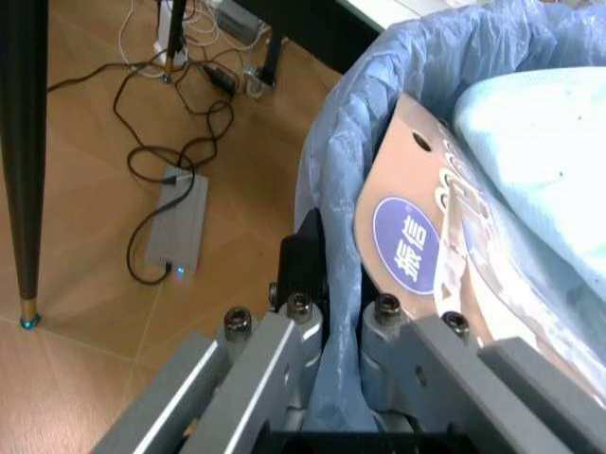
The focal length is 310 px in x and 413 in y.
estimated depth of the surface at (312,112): 1494 mm
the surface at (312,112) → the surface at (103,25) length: 883 mm
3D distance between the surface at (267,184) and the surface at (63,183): 620 mm
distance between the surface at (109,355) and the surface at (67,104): 613 mm
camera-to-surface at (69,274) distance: 746 mm
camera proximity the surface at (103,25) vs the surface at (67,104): the surface at (67,104)
